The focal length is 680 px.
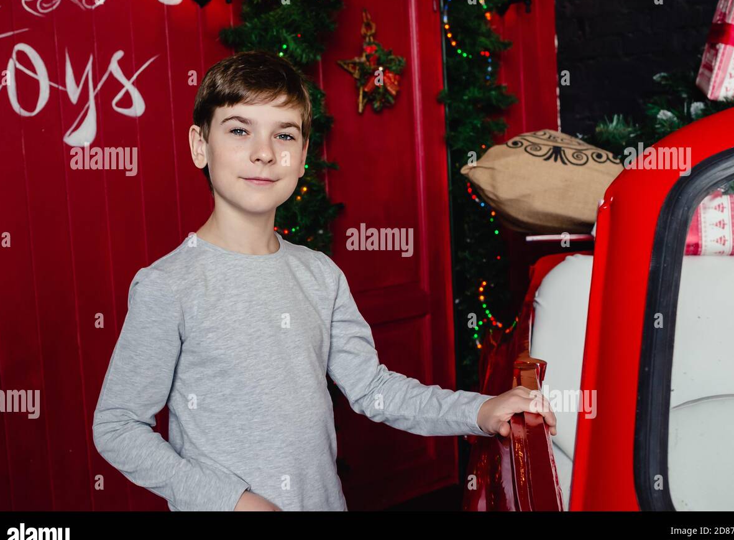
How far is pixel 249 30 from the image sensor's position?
244cm

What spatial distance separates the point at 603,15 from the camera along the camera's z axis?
12.4 feet

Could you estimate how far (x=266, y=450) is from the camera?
1169 mm

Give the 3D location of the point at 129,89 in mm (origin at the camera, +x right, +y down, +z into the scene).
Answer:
(-814, -619, 2351)

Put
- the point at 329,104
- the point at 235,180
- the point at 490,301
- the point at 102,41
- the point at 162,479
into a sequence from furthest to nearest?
the point at 490,301, the point at 329,104, the point at 102,41, the point at 235,180, the point at 162,479

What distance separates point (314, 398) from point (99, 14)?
169 centimetres

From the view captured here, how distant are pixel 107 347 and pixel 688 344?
6.32 feet

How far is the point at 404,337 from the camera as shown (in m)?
3.28

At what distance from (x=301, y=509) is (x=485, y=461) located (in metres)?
0.36

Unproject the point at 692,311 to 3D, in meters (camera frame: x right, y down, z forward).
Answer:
(0.45, 0.06, 0.93)

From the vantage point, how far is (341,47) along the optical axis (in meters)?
2.97

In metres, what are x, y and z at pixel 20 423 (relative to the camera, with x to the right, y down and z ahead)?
(-1.09, 0.48, 2.16)

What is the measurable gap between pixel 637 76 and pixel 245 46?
229cm

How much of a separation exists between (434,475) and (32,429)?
77.4 inches

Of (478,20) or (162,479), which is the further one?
(478,20)

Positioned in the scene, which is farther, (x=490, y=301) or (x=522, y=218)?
(x=490, y=301)

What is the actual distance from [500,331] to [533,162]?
2.23 feet

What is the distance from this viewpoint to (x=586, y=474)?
0.95 m

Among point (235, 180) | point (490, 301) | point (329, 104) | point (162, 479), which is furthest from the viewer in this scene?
point (490, 301)

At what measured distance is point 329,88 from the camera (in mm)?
2944

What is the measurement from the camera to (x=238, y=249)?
1265 mm

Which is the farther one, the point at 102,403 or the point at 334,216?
the point at 334,216

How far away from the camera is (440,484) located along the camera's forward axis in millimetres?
3487
